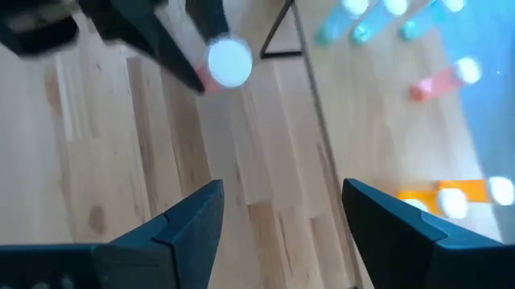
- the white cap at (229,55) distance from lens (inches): 6
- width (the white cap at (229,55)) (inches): 1
